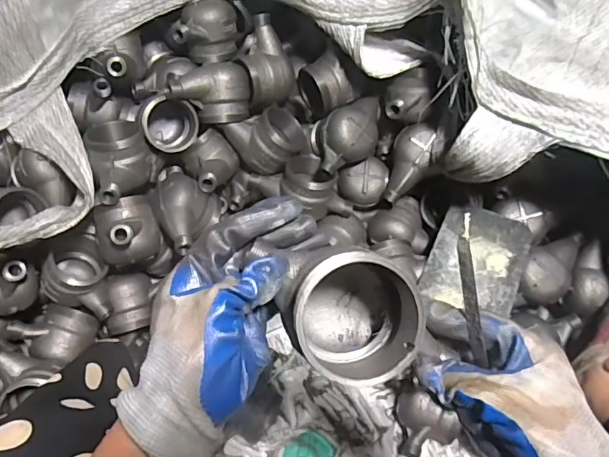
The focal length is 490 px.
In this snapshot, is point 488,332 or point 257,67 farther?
point 257,67

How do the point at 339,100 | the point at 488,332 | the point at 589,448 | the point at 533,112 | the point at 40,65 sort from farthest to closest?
the point at 339,100, the point at 40,65, the point at 533,112, the point at 488,332, the point at 589,448

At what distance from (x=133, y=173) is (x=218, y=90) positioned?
0.535 feet

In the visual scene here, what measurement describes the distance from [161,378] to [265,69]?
53.5 centimetres

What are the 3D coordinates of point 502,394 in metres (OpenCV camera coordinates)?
(0.115, 0.097, 0.297)

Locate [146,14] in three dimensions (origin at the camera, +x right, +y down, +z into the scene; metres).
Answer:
(-0.225, -0.304, 0.690)

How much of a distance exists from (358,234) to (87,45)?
0.47 meters

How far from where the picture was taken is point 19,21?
0.57 metres

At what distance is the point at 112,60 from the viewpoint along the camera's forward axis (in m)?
0.65

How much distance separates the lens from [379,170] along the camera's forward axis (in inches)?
30.17

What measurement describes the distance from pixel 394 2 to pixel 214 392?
53.8 cm

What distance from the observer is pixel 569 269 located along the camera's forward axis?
0.72m

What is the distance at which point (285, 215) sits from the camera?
0.33 metres

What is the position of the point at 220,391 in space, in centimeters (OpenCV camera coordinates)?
(-4.8, 9.3, 27.9)

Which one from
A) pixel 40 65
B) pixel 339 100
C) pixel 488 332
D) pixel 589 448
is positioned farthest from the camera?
pixel 339 100

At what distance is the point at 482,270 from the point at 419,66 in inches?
11.45

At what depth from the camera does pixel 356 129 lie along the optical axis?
713 millimetres

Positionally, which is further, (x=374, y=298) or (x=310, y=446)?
(x=310, y=446)

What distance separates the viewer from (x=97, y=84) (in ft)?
2.28

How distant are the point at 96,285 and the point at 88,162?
167mm

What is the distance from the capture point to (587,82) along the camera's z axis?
55.2 cm

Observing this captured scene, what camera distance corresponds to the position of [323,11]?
0.66 metres
